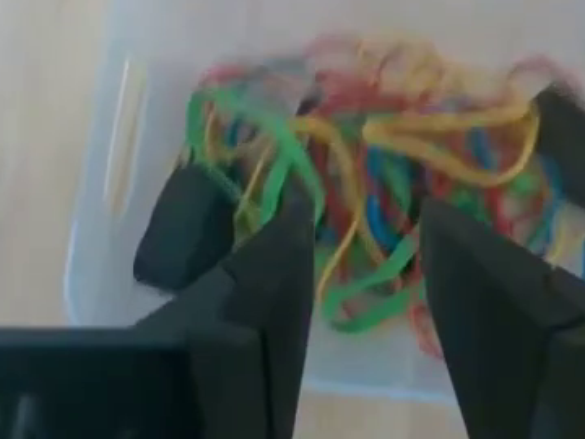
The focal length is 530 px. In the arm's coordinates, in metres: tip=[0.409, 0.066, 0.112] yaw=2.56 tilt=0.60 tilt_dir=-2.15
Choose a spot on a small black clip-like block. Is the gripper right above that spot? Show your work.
Small black clip-like block: at (187, 239)
Spot straight below the gripper: (342, 256)
Offset right in the image: about -0.054 m
Offset up in the image: about 0.005 m
Image right, in the arm's axes = (cos(yaw), sin(yaw)) = (cos(2.56), sin(2.56)) = (-0.836, 0.549)
Image up, in the arm's axes = (-sin(yaw), cos(yaw)) = (-0.549, -0.836)
Move = offset right * image right + offset up * image up = -0.054 * (-0.836, 0.549) + 0.005 * (-0.549, -0.836) = (0.042, -0.034) m
New position = tip + move = (0.409, 0.066) + (0.042, -0.034) = (0.451, 0.032) m
Distance to move = sqrt(0.042^2 + (-0.034)^2) = 0.054 m
Lined up (within 0.02 m)? 0.054 >= 0.02, so no
